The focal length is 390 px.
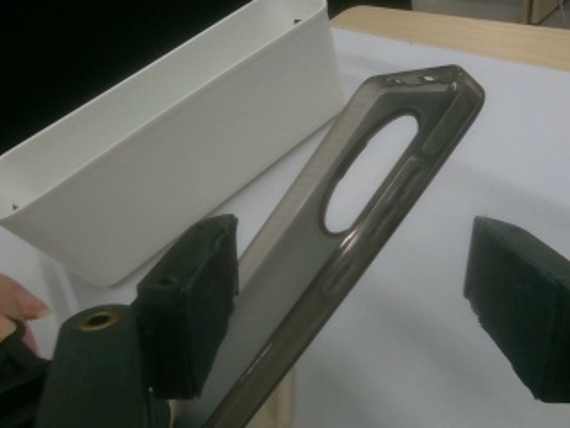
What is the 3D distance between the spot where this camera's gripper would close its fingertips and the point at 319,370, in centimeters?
12.4

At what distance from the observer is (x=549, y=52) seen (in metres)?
0.342

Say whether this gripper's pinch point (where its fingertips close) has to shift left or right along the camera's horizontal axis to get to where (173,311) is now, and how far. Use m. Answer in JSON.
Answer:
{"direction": "left", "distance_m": 0.037}

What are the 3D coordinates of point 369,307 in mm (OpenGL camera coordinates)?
(49, -54, -221)

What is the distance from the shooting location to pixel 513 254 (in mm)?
77

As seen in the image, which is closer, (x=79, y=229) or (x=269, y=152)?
(x=79, y=229)

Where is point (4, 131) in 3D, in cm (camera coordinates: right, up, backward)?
(-45.4, 13.5, -66.5)

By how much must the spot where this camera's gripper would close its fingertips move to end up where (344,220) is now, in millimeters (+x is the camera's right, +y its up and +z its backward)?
(24, 2, -159)

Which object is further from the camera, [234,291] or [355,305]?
[355,305]

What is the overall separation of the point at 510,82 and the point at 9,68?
70.5 centimetres

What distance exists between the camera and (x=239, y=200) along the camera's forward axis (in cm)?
32.2

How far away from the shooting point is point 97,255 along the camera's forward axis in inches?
11.10

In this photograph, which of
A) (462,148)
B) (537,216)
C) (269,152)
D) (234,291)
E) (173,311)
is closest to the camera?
(173,311)

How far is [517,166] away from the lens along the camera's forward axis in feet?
0.811

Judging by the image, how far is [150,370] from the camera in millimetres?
69

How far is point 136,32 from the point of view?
2.368 ft

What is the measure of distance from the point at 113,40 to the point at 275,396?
2.316 feet

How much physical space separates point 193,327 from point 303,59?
0.878 ft

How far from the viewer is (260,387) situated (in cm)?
9.5

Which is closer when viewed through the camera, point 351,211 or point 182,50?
point 351,211

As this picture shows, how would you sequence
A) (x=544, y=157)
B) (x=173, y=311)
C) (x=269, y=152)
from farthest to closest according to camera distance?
1. (x=269, y=152)
2. (x=544, y=157)
3. (x=173, y=311)

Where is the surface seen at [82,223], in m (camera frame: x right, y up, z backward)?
(-0.132, -0.006, -0.264)

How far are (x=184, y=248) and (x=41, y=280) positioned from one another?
0.325 meters

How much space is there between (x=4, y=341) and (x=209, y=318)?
0.306 feet

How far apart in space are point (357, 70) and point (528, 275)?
0.362 m

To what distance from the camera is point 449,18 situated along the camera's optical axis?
1.453 ft

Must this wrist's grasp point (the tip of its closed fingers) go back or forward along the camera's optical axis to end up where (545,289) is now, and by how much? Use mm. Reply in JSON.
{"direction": "back", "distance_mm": 44}
